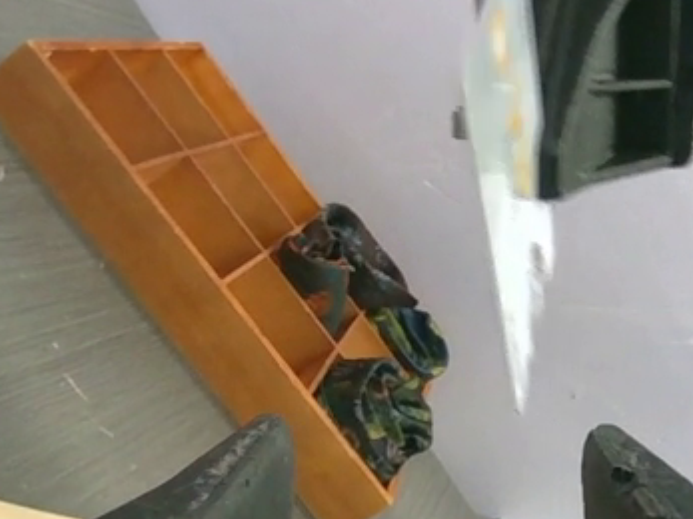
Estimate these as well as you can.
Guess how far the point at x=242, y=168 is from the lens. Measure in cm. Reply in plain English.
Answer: Seen from the camera, the point at x=242, y=168 lies at a depth of 67 cm.
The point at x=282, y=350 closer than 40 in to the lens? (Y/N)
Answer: Y.
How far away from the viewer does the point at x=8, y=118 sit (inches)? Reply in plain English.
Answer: The camera is separated from the point at x=8, y=118 by 21 in.
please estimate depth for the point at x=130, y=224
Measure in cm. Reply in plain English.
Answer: The distance from the camera to the point at x=130, y=224 is 53 cm.
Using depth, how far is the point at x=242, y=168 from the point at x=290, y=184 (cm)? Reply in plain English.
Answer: Measured point to point, the point at x=242, y=168 and the point at x=290, y=184 are 9 cm apart.
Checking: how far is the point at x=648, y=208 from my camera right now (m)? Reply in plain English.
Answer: The distance between the lens and the point at x=648, y=208 is 0.73 m.
